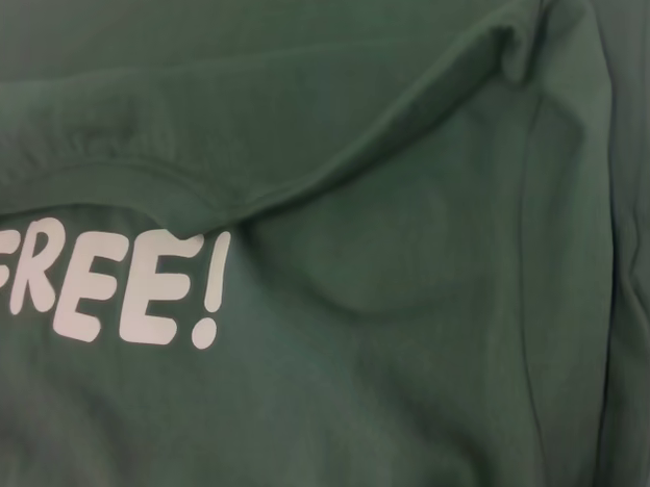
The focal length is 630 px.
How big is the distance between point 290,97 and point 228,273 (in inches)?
3.37

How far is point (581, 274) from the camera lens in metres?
0.211

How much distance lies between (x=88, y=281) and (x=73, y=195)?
5.3 centimetres

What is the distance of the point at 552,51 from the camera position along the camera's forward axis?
24.0cm

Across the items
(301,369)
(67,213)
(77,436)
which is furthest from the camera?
(67,213)

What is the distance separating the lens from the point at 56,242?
0.332 meters

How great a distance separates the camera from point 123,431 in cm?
27.5

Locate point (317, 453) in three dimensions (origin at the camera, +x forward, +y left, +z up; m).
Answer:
(0.232, 0.003, -0.077)

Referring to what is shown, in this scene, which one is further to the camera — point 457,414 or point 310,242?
point 310,242

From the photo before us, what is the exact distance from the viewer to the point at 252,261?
0.272 metres

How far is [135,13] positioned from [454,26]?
191 mm

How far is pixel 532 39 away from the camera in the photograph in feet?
0.770

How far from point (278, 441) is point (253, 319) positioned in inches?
1.98

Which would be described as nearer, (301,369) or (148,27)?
(301,369)

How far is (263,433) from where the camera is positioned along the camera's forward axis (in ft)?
0.802

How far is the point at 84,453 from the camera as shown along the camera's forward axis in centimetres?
28.0

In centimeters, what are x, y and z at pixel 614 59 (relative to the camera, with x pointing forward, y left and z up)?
(23.3, -10.6, 6.8)

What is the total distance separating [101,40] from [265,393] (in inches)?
9.29

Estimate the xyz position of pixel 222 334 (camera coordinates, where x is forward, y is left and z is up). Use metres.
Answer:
(0.268, 0.043, -0.039)

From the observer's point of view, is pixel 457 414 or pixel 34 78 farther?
pixel 34 78

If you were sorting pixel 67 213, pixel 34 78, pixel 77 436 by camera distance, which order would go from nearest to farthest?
pixel 77 436 → pixel 67 213 → pixel 34 78

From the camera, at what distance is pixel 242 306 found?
0.877 ft

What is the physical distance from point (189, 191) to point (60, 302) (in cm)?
8.7
